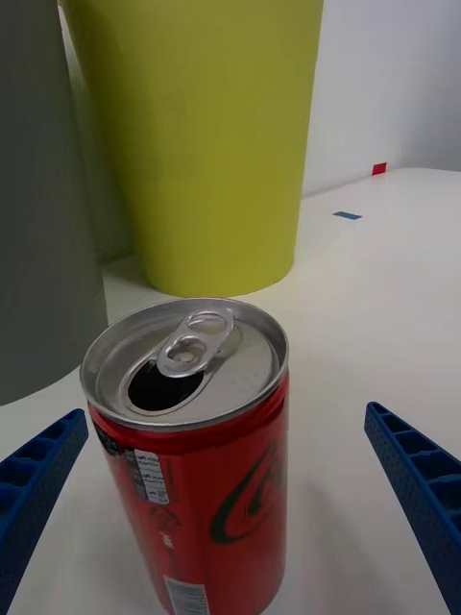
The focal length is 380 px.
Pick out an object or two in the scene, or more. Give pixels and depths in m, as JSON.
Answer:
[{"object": "can", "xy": [193, 452], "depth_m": 0.079}, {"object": "gray bin", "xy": [39, 201], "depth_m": 0.208}]

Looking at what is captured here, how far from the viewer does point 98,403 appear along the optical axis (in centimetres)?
8.3

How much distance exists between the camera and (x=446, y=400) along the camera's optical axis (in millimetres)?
208

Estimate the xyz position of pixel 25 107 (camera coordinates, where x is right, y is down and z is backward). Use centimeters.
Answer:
(-10.1, -10.1, -18.6)

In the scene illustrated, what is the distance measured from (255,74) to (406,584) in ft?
0.923

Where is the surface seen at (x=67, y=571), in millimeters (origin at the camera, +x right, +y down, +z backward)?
(-63, 103, -147)

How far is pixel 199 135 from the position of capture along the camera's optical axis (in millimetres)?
259

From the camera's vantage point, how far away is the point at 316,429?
0.652 feet

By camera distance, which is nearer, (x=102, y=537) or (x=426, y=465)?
(x=426, y=465)

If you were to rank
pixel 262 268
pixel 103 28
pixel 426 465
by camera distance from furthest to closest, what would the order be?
pixel 262 268 → pixel 103 28 → pixel 426 465

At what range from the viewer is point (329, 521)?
6.10 inches

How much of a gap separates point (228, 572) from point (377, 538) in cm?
7.4

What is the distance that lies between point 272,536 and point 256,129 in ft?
0.822

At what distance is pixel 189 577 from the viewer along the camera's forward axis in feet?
0.347

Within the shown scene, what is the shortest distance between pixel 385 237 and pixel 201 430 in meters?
0.414

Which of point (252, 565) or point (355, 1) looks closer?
point (252, 565)

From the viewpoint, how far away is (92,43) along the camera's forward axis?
24.3 centimetres

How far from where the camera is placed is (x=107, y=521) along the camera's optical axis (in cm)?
16.4
